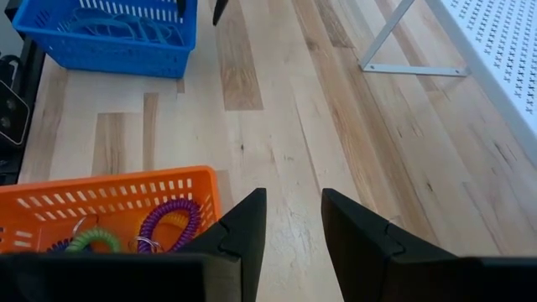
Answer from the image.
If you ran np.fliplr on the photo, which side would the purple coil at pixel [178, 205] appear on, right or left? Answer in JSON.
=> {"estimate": "right"}
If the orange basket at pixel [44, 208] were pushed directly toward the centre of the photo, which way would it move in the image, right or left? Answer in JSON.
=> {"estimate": "right"}
